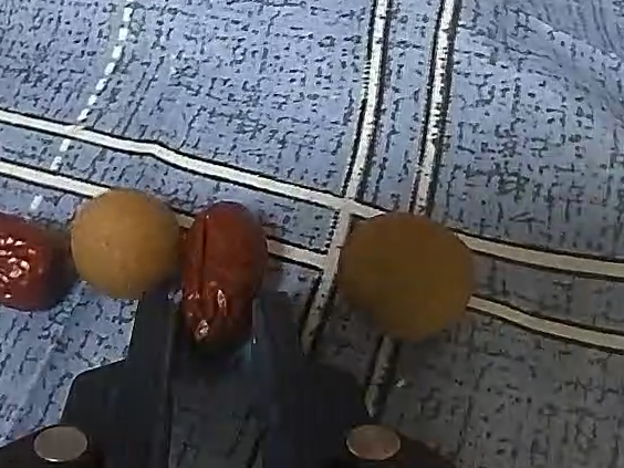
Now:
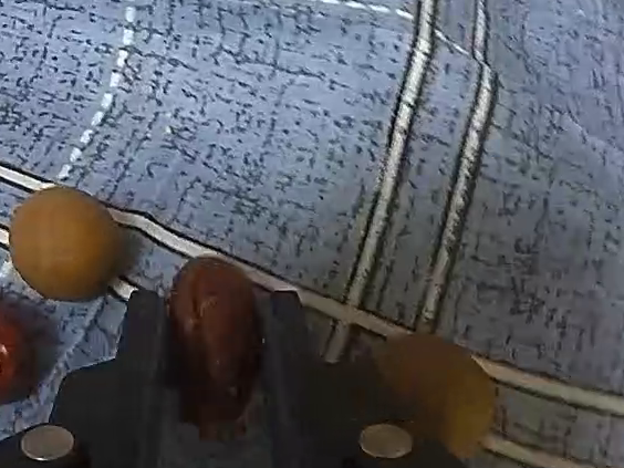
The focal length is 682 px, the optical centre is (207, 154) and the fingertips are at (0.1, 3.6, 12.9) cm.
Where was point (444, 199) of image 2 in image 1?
[424, 98]
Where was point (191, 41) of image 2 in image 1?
out of view
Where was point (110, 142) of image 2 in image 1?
[122, 86]
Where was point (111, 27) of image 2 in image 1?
out of view
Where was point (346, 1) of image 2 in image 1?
out of view
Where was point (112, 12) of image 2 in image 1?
out of view
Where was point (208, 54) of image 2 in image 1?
[202, 0]
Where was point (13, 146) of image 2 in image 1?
[36, 99]
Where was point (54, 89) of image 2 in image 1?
[69, 48]
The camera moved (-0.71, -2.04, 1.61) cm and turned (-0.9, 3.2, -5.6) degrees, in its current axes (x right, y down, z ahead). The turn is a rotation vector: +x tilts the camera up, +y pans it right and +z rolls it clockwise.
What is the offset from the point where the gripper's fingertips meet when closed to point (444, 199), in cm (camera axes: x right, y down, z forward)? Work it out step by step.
Match in image 1: (424, 98)
Lens distortion: small
Without the rotation = (424, 98) rotated by (0.9, -3.2, 5.6) degrees = (388, 108)
Parallax in y = 108 − 199 = -91 px
Pixels from centre = 108 − 154 = -46 px
Depth = (focal length × move down − pixels from centre × move ahead) ÷ parallax = (682 × (-2.04) − (-46) × 1.61) ÷ (-91) = (-1391.28 − (-74.06)) ÷ (-91) = -1317.22 ÷ (-91) = 14.5 cm
Right of the camera ≈ 5.3 cm
Down from the camera ≈ 1.0 cm
From the fingertips = (right, down, depth) − fingertips = (5.3, 1.0, 14.5) − (0.1, 3.6, 12.9) = (5.2, -2.6, 1.6) cm
Is that point where the fingertips would close? no
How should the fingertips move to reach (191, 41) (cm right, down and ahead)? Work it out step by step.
Match in image 1: out of view, so can't triangulate
Depth by eye ≈ 16.0 cm
Right of the camera = (x − centre x) × depth ÷ focal length = (191 − 207) × 16.0 ÷ 682 = -0.4 cm
Down from the camera = (y − centre y) × depth ÷ focal length = (41 − 154) × 16.0 ÷ 682 = -2.7 cm
From the fingertips = (right, down, depth) − fingertips = (-0.4, -2.7, 16.0) − (0.1, 3.6, 12.9) = (-0.5, -6.3, 3.1) cm
Is that point where the fingertips would close? no
